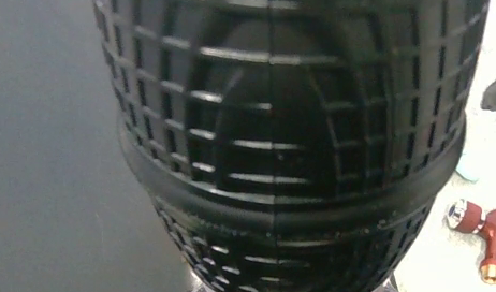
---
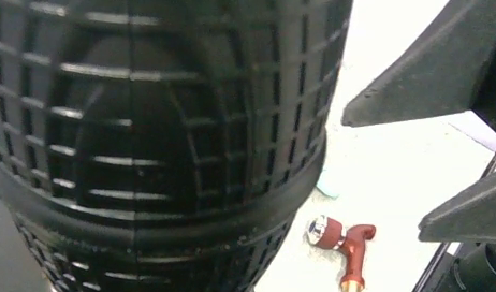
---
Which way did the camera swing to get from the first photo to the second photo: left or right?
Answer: right
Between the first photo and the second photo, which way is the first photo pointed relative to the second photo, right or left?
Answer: left
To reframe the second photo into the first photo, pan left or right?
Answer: left
